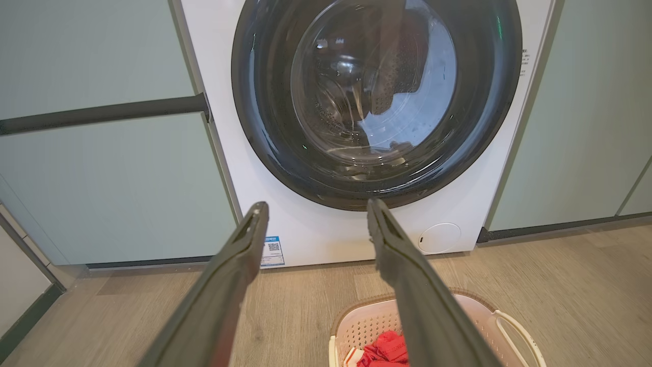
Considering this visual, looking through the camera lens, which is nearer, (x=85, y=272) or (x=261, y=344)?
(x=261, y=344)

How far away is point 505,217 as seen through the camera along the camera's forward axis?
25.55 inches

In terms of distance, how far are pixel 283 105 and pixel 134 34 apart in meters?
0.26

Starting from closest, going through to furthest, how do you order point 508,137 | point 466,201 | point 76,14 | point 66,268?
point 76,14, point 508,137, point 466,201, point 66,268

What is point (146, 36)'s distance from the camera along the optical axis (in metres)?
0.39

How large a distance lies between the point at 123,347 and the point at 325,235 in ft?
1.76

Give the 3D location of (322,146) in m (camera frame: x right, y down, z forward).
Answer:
(-0.006, -0.059, 0.510)

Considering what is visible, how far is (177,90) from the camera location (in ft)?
1.44

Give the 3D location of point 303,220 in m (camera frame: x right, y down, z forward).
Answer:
(-0.052, 0.108, 0.598)

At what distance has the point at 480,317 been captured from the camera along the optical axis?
0.43 m

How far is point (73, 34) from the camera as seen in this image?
1.261 feet

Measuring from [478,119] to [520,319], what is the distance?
46.6 cm

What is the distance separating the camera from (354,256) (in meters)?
0.67

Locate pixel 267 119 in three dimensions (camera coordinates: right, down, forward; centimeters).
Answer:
(-10.3, -10.1, 44.9)

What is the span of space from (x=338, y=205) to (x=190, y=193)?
330mm

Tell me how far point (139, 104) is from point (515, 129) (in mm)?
735

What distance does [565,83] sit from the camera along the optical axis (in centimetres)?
48.1

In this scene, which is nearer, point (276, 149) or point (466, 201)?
point (276, 149)

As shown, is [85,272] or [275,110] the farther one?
[85,272]

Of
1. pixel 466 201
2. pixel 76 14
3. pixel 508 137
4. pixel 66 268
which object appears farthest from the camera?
pixel 66 268

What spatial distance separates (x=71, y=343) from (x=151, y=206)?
400mm

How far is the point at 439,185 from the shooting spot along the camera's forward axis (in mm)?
512

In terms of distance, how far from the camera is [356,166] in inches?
20.39
